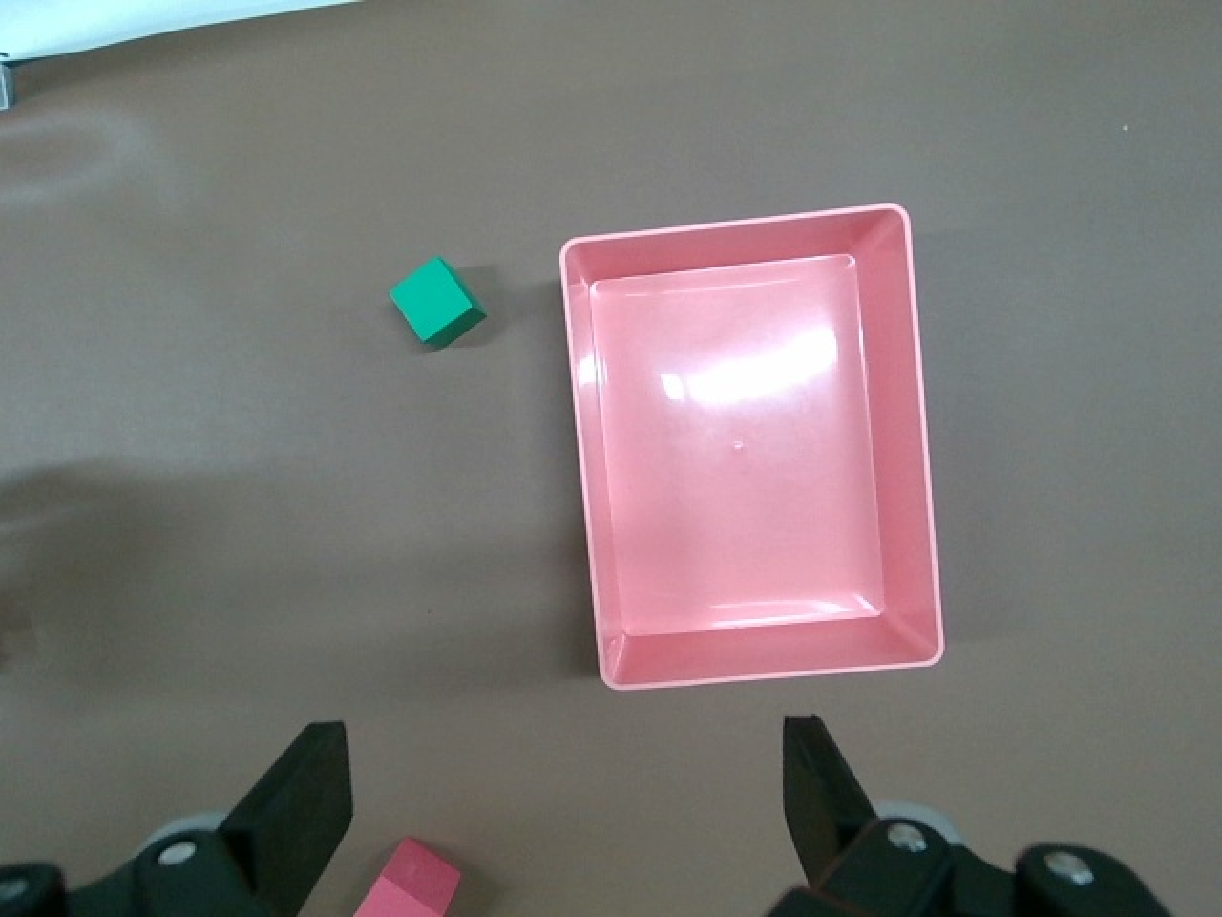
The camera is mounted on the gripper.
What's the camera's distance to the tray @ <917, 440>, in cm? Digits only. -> 51.9
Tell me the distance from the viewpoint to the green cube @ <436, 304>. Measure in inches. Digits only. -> 22.4
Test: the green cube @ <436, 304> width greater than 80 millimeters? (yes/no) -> no
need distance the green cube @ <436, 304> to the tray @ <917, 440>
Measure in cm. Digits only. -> 37.0
